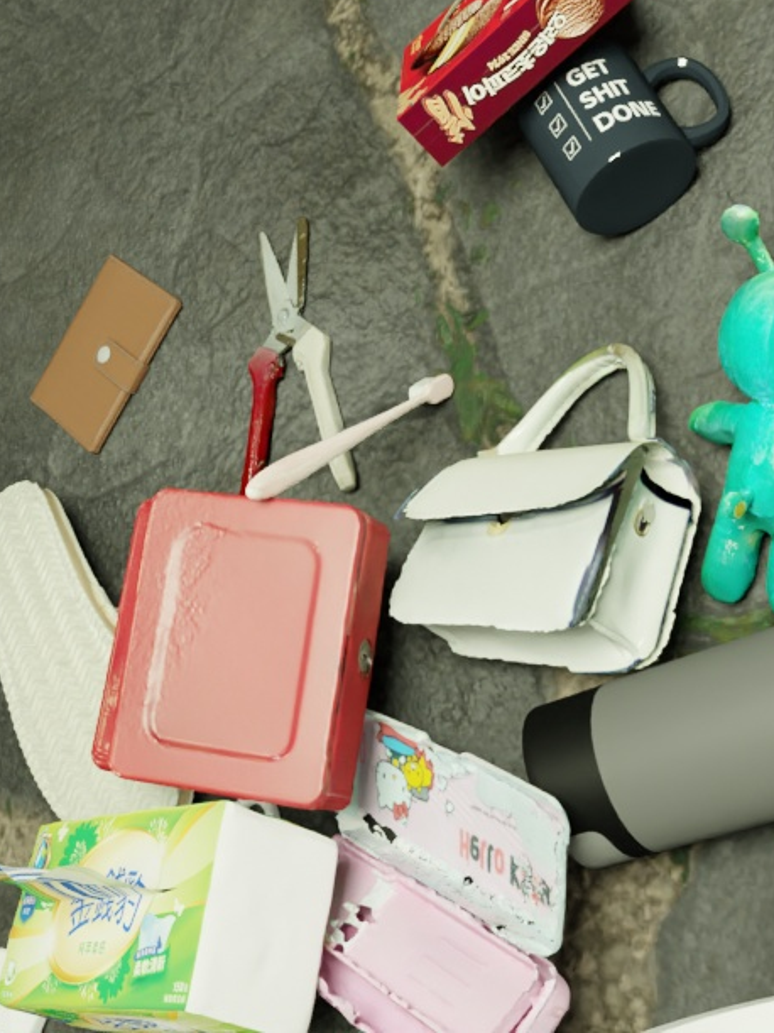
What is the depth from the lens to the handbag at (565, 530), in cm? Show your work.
Opposite edges: (608, 344), (608, 674)
Real size across the view: about 16.8 cm
Size in pixels = 674 - 344 = 330 px
Focal length: about 1550 px
Distance from the camera = focal length * real size / size in pixels = 1550 * 16.8 / 330 = 78.9 cm
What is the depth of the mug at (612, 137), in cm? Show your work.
Opposite edges: (560, 196), (710, 69)
Real size across the view: about 10.6 cm
Size in pixels = sqrt((710 - 560)^2 + (196 - 69)^2) = 197 px
Distance from the camera = focal length * real size / size in pixels = 1550 * 10.6 / 197 = 83.4 cm
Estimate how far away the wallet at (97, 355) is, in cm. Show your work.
Opposite edges: (149, 278), (63, 430)
Real size across the view: about 12.1 cm
Size in pixels = sqrt((149 - 63)^2 + (430 - 278)^2) = 175 px
Distance from the camera = focal length * real size / size in pixels = 1550 * 12.1 / 175 = 107.2 cm
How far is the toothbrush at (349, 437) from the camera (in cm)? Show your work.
Opposite edges: (246, 496), (452, 380)
Real size across the view: about 12.8 cm
Size in pixels = sqrt((452 - 246)^2 + (496 - 380)^2) = 236 px
Distance from the camera = focal length * real size / size in pixels = 1550 * 12.8 / 236 = 84.1 cm
